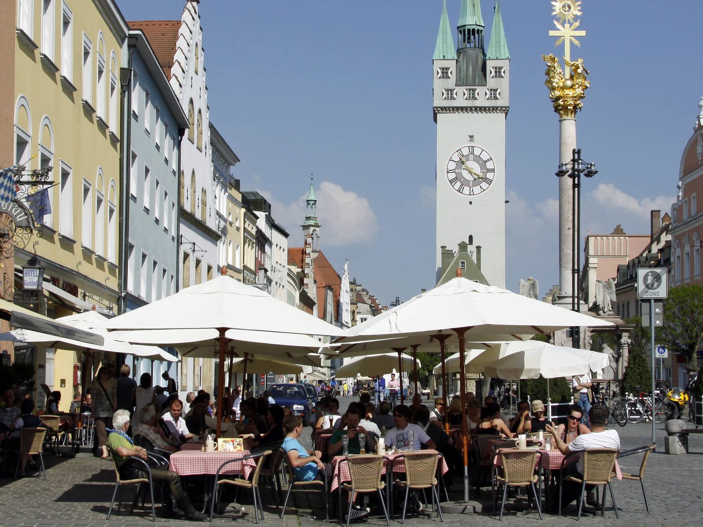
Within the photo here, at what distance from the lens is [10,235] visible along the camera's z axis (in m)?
17.5

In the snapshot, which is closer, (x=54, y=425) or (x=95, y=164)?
(x=54, y=425)

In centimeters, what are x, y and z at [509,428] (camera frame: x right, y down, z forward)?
(253, 263, 1693)

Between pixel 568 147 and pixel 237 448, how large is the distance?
29.9 metres

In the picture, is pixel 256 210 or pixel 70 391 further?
pixel 256 210

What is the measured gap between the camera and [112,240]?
2969cm

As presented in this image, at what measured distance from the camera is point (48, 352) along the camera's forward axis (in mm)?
23714

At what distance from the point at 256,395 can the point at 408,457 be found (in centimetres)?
4190

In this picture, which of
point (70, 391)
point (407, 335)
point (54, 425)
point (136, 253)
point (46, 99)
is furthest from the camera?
point (136, 253)

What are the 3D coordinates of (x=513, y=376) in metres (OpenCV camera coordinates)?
(3.13, 2.18, 20.52)

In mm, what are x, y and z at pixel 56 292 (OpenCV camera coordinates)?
(-5813, 572, 20792)

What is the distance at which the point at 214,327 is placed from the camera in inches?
446

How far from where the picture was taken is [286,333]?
41.8ft

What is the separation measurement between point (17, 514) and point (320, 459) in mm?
3963

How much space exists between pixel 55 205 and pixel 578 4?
25.0 m

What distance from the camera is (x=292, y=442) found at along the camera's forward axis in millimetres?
11687

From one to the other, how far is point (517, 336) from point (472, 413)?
4.49 feet

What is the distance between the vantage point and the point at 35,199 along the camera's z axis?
18.3 m

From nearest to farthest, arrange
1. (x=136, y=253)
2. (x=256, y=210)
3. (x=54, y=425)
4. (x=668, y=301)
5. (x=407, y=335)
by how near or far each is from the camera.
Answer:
(x=407, y=335) < (x=54, y=425) < (x=136, y=253) < (x=668, y=301) < (x=256, y=210)

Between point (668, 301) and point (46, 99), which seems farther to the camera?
point (668, 301)

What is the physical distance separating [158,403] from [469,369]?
20.9 ft

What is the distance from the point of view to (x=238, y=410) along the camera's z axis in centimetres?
2605

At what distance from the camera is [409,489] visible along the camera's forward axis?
11.2 meters
